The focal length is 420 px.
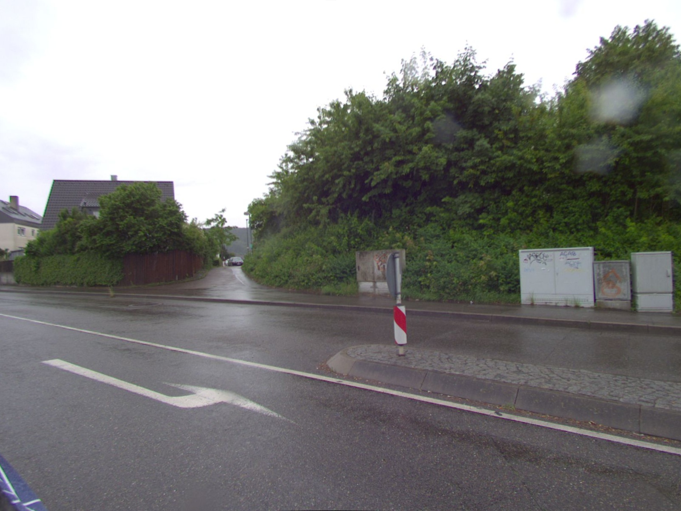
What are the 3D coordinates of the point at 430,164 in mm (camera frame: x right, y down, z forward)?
(3307, -3240, 15596)

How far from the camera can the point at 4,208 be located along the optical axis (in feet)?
197

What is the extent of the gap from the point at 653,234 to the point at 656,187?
4.66 ft

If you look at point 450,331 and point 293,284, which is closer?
point 450,331

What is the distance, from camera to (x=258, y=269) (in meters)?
21.2

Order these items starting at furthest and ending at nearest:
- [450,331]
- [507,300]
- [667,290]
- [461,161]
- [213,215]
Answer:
1. [213,215]
2. [461,161]
3. [450,331]
4. [507,300]
5. [667,290]

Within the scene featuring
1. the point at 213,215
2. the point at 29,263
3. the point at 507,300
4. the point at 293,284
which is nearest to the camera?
the point at 507,300

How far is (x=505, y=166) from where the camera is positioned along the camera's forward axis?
15.0m

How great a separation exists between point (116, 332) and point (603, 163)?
1425 centimetres

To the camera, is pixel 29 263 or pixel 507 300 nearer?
pixel 507 300

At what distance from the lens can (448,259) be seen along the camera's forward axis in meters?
14.2

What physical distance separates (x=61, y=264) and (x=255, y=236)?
13554 mm

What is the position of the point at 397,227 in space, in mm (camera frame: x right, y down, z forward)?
(2296, -1092, 17093)

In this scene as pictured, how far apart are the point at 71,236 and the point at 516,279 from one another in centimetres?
2343

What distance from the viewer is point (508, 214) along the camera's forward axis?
15280 millimetres

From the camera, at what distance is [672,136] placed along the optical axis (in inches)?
507

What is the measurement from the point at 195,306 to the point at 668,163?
15626 millimetres

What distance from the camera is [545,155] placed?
14444mm

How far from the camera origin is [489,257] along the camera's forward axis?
12.9 metres

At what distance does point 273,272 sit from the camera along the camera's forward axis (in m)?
19.7

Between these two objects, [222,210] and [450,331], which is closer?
[450,331]

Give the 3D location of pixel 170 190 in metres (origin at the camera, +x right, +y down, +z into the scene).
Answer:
(-16.48, -6.14, 41.01)

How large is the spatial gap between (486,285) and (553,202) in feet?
14.4
